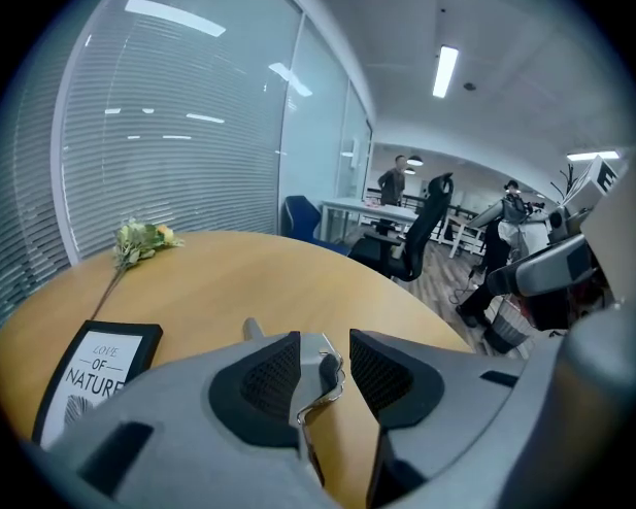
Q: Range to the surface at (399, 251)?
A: Roughly 113.5 centimetres.
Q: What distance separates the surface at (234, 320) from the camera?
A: 17.9 centimetres or so.
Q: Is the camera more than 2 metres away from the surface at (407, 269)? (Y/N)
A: N
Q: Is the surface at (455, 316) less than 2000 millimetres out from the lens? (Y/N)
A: Y
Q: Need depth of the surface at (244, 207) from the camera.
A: Estimated at 80.4 centimetres.
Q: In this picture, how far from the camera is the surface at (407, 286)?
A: I'd say 159.8 centimetres.
